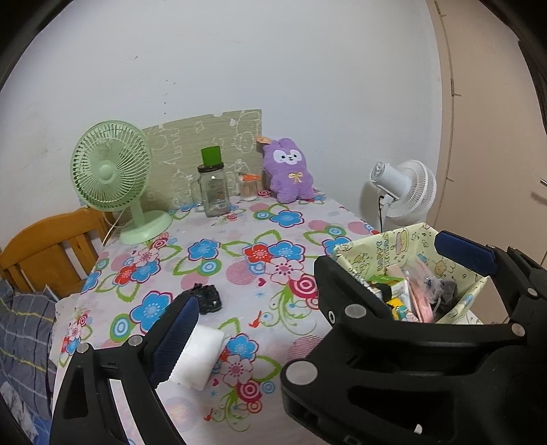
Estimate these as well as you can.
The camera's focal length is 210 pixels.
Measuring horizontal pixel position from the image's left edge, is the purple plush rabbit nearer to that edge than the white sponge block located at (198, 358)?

no

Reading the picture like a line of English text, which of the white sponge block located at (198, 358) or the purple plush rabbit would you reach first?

the white sponge block

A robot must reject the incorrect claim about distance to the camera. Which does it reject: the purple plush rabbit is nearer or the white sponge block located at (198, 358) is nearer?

the purple plush rabbit is nearer

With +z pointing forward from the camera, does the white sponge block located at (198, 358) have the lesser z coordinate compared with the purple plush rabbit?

yes

